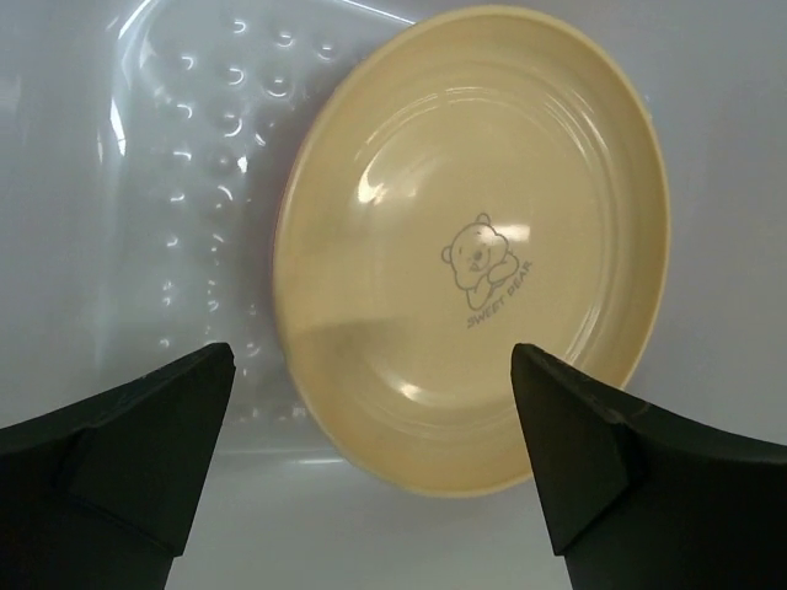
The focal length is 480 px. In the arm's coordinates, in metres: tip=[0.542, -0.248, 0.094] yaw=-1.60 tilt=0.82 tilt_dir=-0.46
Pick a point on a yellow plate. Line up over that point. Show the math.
Yellow plate: at (474, 209)
Where the gripper would land: (330, 323)
Gap right in the image: about 0.070 m
Gap up in the image: about 0.045 m
Image right, in the arm's axes = (cos(yaw), sin(yaw)) = (cos(-1.60), sin(-1.60)) = (-0.029, -1.000)
Image up, in the arm's axes = (-sin(yaw), cos(yaw)) = (1.000, -0.029)
Move = gap right * image right + gap up * image up = 0.070 * (-0.029, -1.000) + 0.045 * (1.000, -0.029) = (0.043, -0.071) m
Goal = tip + move = (0.542, -0.248) + (0.043, -0.071) = (0.585, -0.319) m
Distance to move = sqrt(0.043^2 + (-0.071)^2) = 0.083 m
Lined up before the move (within 0.02 m)? 0.083 >= 0.02, so no
